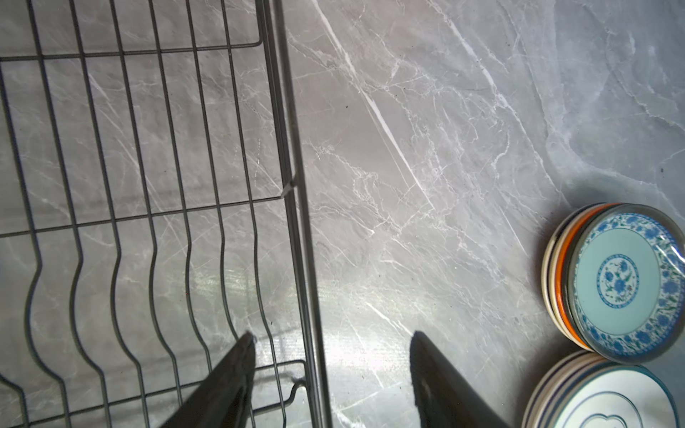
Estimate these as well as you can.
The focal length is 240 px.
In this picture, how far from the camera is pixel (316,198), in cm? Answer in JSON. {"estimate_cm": 23.1}
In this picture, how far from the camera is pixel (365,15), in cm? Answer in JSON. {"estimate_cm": 23.5}
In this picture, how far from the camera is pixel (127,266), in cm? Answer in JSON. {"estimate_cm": 20.4}
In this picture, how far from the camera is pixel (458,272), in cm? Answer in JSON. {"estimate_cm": 25.8}
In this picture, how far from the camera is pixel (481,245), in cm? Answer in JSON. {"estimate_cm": 26.2}
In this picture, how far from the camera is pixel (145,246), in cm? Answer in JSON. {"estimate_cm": 20.6}
